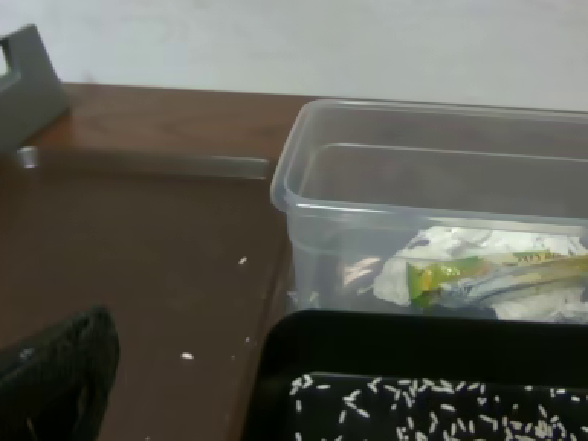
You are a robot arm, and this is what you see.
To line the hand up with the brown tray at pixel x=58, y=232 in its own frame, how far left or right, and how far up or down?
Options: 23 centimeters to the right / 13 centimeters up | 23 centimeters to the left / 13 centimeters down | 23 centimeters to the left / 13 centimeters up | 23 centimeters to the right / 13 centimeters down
23 centimeters to the left / 13 centimeters down
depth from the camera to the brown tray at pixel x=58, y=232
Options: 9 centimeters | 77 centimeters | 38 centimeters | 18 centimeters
38 centimeters
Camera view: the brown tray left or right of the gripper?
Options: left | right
left
